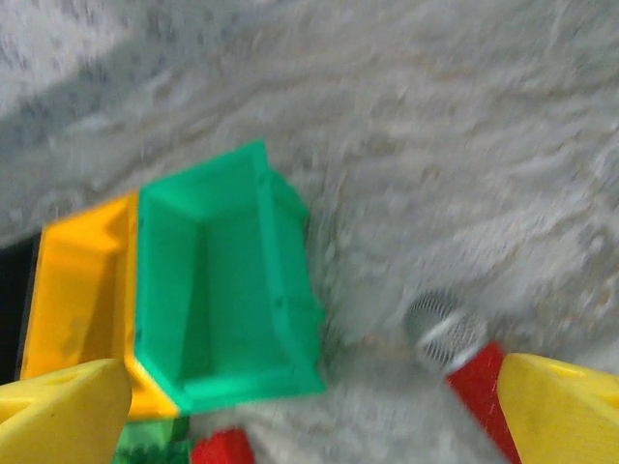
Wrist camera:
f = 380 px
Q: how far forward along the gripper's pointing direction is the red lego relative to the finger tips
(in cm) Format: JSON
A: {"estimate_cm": 10.9}
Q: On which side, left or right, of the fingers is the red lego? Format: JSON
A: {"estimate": "left"}
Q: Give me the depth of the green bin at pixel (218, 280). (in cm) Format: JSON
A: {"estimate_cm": 34.9}
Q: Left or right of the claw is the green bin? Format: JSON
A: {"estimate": "left"}
